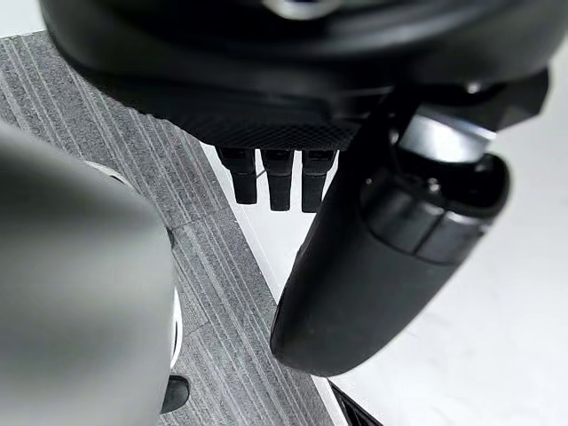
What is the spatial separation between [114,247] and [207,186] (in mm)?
481

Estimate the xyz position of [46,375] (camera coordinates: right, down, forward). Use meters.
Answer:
(-0.078, 0.047, 0.081)

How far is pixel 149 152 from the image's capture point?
0.544m

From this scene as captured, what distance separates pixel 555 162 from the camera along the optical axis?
0.103m

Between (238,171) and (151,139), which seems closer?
(238,171)

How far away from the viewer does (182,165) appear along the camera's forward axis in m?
0.568

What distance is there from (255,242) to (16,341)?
0.480m

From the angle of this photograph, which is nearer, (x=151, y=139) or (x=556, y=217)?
(x=556, y=217)

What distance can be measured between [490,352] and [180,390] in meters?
0.572

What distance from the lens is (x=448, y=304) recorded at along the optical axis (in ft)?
0.599

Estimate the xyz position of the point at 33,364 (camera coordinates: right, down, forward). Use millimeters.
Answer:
(-80, 42, 78)

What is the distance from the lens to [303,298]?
57mm

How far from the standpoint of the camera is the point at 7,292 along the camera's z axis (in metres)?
0.079

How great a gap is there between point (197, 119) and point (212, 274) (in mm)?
560

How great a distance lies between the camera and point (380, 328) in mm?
57

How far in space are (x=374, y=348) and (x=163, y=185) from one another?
22.94 inches

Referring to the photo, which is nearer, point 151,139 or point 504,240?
point 504,240

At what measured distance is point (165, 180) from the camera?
1.816 ft

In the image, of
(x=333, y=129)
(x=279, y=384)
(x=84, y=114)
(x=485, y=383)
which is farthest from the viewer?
(x=279, y=384)

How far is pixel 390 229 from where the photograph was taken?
41mm

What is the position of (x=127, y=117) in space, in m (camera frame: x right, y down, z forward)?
(-0.341, -0.218, 0.531)

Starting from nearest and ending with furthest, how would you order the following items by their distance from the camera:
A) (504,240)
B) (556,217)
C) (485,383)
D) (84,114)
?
(556,217)
(504,240)
(485,383)
(84,114)

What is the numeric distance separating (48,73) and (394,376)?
0.750 m
